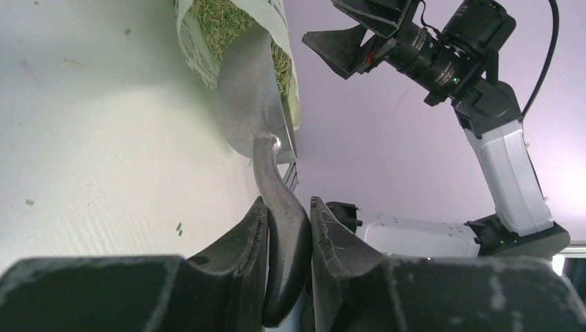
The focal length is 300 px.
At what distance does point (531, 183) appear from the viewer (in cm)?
41.8

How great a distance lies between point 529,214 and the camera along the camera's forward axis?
43.2 cm

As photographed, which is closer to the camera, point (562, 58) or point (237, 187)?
point (237, 187)

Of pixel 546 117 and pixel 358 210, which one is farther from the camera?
pixel 546 117

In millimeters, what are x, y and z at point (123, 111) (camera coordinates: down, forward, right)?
(-39, 203, -118)

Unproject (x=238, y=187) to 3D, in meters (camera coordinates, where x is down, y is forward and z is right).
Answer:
(0.028, 0.401, -0.076)

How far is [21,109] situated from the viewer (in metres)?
0.138

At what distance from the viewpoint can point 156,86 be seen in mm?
240

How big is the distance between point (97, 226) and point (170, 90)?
13.3 cm

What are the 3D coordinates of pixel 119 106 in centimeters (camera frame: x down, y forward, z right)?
(-4.1, 19.9, -11.8)

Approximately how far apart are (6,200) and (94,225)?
0.048m

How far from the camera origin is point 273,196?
0.131 metres

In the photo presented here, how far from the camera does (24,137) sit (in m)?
0.139

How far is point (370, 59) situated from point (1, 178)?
36.9 centimetres

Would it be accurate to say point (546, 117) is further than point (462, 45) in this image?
Yes

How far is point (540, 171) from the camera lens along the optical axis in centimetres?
72.8

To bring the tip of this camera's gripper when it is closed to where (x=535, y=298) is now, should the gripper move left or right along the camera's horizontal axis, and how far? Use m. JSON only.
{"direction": "right", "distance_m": 0.027}

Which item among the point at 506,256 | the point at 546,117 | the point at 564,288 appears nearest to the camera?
the point at 564,288

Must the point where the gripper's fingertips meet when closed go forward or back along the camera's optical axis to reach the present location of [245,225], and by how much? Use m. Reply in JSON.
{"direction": "back", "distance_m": 0.046}

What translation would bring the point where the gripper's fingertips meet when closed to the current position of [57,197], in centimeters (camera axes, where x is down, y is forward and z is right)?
(-0.2, 0.3, -12.2)

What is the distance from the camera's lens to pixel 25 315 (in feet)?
0.099

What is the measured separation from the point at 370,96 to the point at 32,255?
2.303ft

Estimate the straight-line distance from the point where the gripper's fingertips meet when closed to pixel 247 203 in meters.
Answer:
0.293

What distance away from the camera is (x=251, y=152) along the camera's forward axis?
171 mm

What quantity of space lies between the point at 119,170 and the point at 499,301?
215 millimetres

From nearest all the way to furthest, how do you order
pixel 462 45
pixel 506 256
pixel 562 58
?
1. pixel 462 45
2. pixel 506 256
3. pixel 562 58

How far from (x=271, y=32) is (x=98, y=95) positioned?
0.114 metres
